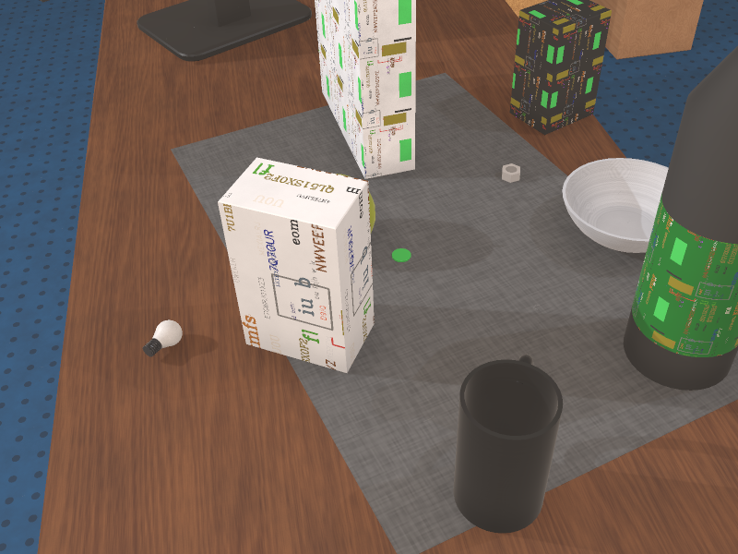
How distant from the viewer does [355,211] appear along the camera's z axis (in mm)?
599

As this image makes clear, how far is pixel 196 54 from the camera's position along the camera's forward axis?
1091 millimetres

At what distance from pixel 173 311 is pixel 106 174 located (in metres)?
0.25

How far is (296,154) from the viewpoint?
0.92 meters

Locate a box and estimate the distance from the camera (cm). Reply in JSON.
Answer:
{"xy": [558, 62], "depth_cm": 87.3}

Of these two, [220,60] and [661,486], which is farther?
[220,60]

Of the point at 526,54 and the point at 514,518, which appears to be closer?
the point at 514,518

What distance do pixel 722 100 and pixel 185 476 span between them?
0.46 meters

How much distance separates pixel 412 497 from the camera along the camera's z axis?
0.58m

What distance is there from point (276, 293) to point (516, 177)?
1.131 feet

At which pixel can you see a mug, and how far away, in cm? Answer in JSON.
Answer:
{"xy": [501, 463], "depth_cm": 50.6}

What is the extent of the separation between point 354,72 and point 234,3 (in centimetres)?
41.8

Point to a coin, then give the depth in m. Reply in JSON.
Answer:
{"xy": [401, 255], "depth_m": 0.781}

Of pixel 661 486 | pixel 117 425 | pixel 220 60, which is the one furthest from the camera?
pixel 220 60

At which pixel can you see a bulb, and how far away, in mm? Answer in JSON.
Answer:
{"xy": [163, 337], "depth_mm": 689}

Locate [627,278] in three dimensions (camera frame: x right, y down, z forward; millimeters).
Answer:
(242, 1, 749)

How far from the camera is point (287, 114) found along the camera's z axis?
3.233 ft

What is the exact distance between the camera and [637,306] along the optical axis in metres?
0.64

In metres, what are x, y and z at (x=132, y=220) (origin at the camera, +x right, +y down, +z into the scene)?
(-0.249, -0.060, 0.840)

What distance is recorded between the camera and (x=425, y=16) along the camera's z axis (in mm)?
1177

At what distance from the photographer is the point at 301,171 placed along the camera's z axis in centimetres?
62.1
